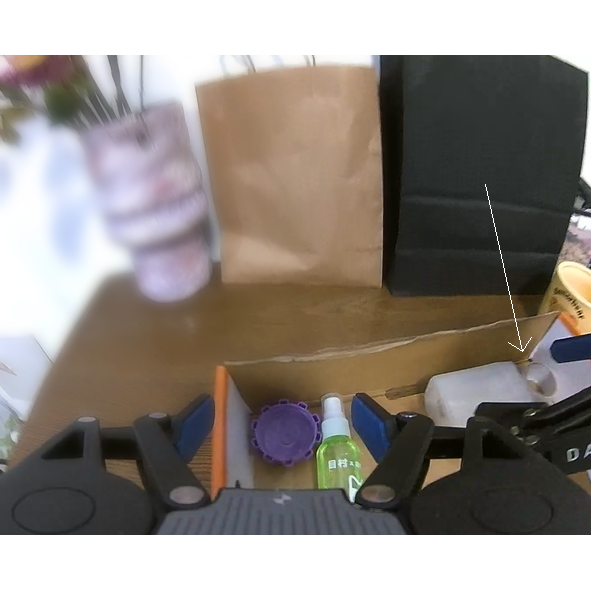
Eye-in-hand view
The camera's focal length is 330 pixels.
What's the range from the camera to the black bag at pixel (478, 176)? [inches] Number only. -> 11.7
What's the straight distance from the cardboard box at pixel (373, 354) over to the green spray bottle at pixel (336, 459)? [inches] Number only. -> 3.3
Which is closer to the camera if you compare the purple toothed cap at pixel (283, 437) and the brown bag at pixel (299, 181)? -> purple toothed cap
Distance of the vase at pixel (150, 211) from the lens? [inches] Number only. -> 12.5
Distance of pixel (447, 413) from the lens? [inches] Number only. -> 8.6
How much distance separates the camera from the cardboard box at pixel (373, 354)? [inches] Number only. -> 9.5
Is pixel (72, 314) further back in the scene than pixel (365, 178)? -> yep
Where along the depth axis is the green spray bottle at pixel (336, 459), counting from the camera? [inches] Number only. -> 8.1
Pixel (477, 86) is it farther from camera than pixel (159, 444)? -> yep
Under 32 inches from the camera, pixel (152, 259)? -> yep
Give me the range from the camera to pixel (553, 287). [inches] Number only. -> 11.6
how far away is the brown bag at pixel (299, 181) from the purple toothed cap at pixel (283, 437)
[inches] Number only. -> 10.4
